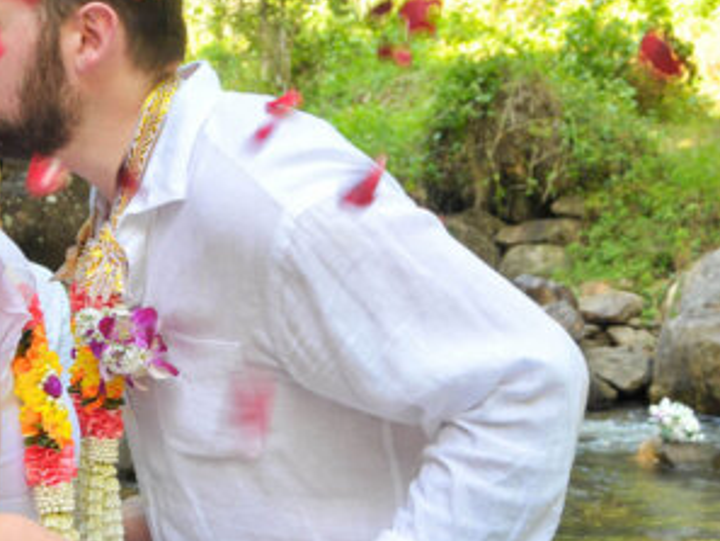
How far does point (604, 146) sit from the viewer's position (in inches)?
573

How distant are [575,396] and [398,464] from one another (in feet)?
0.87

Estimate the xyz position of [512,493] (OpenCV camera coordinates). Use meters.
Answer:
(0.19, 0.28, 1.48)

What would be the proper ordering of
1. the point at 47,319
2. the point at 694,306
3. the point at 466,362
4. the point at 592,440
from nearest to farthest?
the point at 466,362 → the point at 47,319 → the point at 592,440 → the point at 694,306

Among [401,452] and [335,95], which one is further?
[335,95]

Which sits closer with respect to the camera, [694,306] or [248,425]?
[248,425]

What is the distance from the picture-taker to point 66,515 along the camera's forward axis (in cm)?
147

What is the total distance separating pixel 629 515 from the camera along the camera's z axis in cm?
712

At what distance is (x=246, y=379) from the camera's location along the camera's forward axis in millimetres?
1586

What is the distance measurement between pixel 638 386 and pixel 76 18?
942 cm

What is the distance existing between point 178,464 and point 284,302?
309 millimetres

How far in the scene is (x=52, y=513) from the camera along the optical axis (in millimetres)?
1454

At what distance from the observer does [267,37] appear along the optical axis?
20194mm

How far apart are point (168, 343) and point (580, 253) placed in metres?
12.7

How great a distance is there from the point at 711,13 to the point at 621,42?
212cm

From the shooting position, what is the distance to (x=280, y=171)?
1539mm

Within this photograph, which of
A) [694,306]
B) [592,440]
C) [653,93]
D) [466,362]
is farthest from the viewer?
[653,93]

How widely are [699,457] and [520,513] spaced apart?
23.3 ft

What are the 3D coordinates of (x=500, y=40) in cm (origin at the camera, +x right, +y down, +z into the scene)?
(188, -312, 1607)

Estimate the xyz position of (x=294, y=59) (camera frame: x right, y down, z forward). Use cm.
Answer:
(-117, -374, 2066)

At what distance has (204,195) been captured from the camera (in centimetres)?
156

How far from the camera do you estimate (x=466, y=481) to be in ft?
4.80

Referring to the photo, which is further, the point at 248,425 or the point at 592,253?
the point at 592,253
